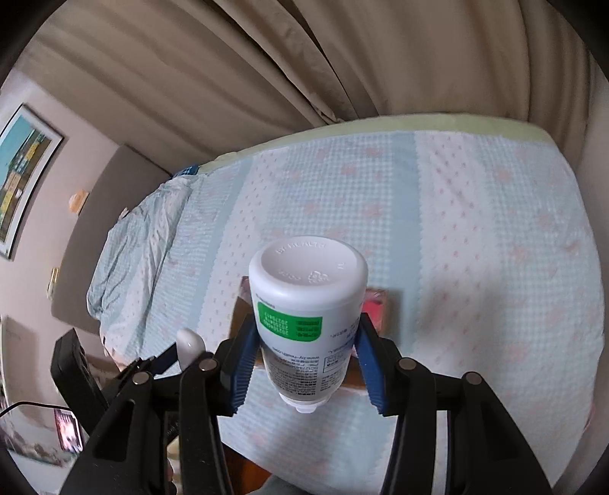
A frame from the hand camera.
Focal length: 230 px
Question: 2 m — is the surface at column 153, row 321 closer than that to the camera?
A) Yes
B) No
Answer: A

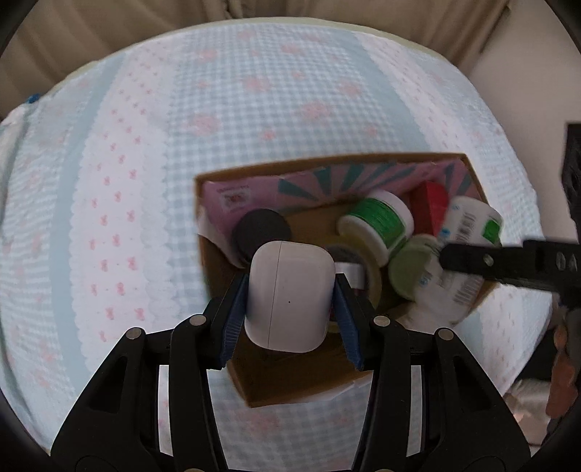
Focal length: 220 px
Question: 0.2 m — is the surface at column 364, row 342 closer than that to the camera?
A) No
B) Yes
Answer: B

